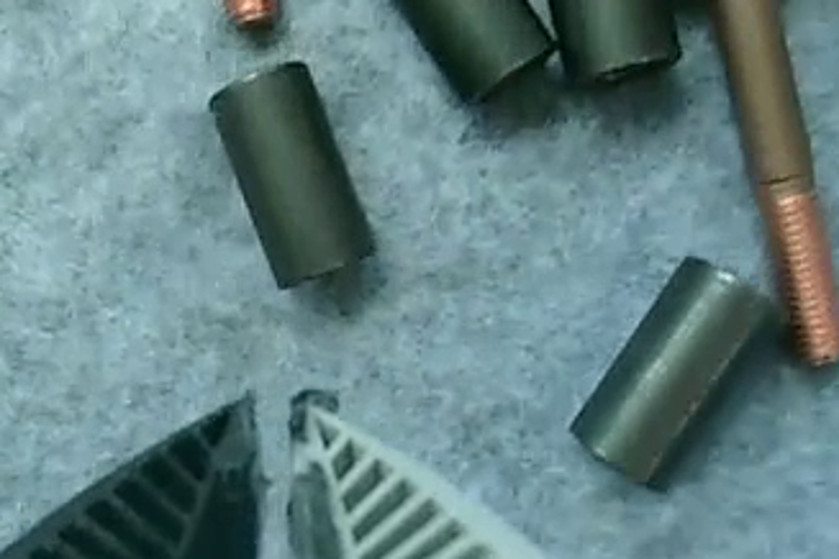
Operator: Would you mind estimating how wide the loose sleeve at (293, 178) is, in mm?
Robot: The loose sleeve at (293, 178): about 18 mm.
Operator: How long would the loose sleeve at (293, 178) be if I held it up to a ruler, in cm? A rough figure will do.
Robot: My estimate is 3 cm.
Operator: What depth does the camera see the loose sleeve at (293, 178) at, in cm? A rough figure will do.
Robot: 19 cm, roughly.
